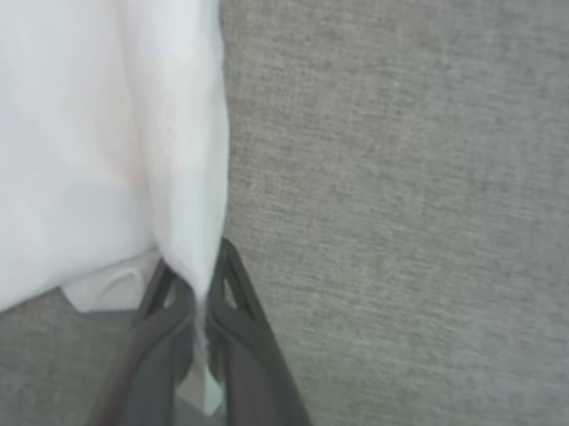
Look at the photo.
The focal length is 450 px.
From this vantage point, how far off is the point at (229, 253)? Approx. 0.09m.
Which one is deeper in the image, the point at (535, 9) or the point at (83, 400)? The point at (535, 9).
Tell me the distance from the viewpoint to the point at (319, 281). Approx. 0.10m.
is the point at (16, 258) nearer to camera compared to the point at (429, 295) Yes.
